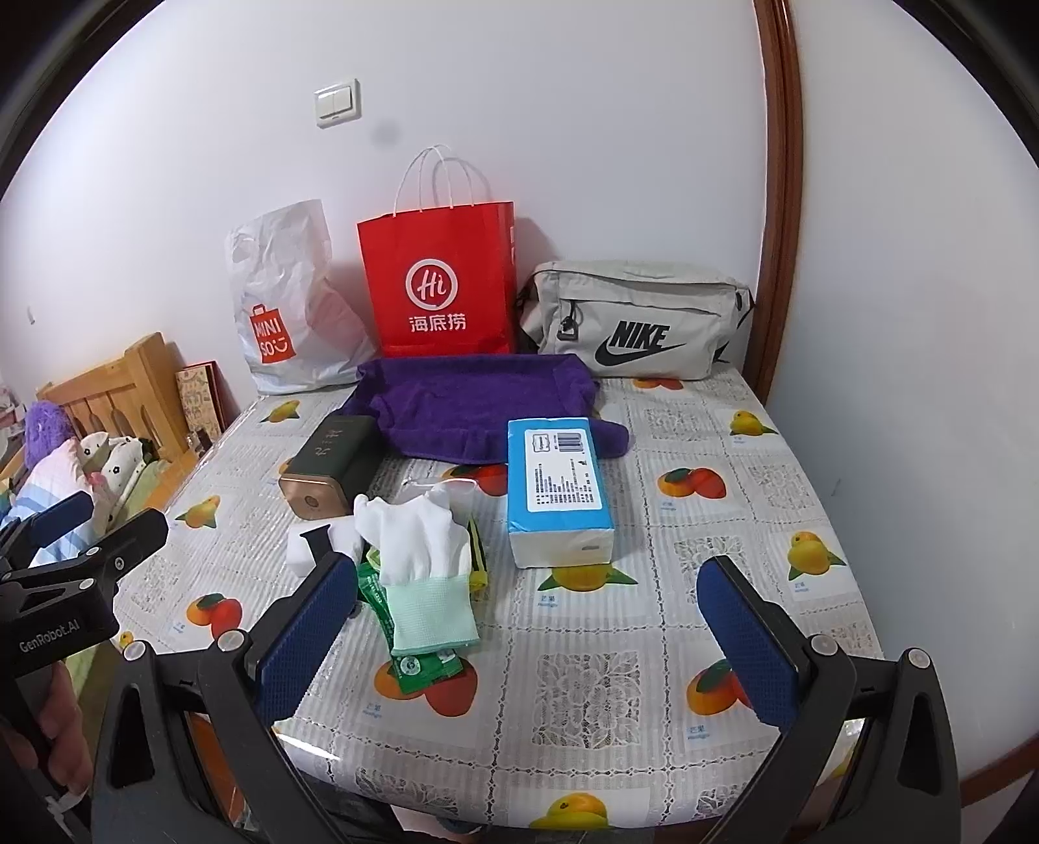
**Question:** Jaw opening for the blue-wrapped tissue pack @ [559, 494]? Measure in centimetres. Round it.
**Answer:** 9 centimetres

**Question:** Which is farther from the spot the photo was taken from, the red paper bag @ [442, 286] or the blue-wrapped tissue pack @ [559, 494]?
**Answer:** the red paper bag

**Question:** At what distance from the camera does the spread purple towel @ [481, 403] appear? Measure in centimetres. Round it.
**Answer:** 58 centimetres

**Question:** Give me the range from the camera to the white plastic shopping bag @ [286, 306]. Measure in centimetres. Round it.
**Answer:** 51 centimetres

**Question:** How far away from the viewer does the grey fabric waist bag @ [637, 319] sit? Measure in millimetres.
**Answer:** 577 millimetres

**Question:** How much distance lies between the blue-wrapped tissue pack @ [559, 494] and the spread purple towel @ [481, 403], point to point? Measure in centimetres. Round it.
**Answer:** 27 centimetres

